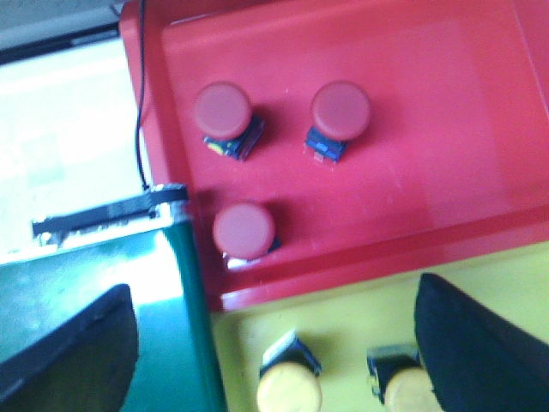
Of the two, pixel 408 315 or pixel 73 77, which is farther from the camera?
pixel 73 77

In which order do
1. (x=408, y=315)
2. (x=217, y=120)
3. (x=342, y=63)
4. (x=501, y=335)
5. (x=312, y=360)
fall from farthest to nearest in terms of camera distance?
(x=342, y=63) > (x=408, y=315) > (x=312, y=360) > (x=217, y=120) > (x=501, y=335)

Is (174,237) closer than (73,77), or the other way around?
(174,237)

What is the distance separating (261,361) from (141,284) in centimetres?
11.7

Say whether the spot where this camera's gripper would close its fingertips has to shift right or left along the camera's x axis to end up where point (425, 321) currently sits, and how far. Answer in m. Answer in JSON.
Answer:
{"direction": "right", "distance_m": 0.036}

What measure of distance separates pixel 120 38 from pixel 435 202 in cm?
29.3

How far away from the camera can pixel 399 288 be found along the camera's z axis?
12.84 inches

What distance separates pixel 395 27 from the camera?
348 mm

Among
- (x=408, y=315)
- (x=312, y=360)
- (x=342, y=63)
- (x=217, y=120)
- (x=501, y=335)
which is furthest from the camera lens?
(x=342, y=63)

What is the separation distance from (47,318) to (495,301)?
1.029ft

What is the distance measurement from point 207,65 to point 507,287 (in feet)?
0.96

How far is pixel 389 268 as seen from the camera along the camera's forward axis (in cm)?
30.0

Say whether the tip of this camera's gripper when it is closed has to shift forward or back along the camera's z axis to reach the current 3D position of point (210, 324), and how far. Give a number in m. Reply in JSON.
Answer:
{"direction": "forward", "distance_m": 0.157}

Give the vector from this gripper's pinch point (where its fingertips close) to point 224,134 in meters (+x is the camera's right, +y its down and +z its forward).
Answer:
(-0.033, -0.071, 0.151)

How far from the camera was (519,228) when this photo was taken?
296 mm

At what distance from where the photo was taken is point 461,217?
32.7 centimetres

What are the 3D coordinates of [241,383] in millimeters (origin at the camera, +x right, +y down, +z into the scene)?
(-23, 142, 323)

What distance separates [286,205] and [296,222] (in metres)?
0.02

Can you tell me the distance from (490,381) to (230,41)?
1.072 feet

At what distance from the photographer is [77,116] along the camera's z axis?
355 mm

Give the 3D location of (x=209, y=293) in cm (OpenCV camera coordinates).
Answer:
(-4.4, 7.0, 30.3)

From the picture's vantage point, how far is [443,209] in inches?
12.95

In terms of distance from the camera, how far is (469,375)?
89 millimetres

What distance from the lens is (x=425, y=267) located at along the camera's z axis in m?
0.30

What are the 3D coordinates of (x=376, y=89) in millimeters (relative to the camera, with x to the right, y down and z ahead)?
(84, -86, 343)

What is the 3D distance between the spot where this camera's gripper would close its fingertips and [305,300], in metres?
0.22
